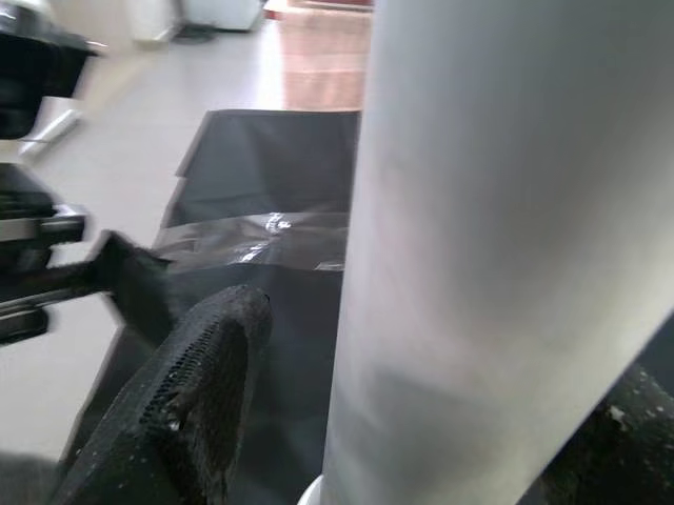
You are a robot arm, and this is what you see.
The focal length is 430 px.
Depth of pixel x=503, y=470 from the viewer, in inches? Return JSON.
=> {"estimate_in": 2.6}
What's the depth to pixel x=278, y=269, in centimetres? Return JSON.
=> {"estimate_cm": 34.1}
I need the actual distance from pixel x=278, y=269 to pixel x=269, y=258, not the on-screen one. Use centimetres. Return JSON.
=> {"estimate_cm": 1.7}
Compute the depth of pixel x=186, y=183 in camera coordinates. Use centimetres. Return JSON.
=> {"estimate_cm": 43.8}
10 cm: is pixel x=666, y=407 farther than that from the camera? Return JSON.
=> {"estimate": false}
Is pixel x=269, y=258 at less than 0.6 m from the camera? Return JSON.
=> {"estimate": true}
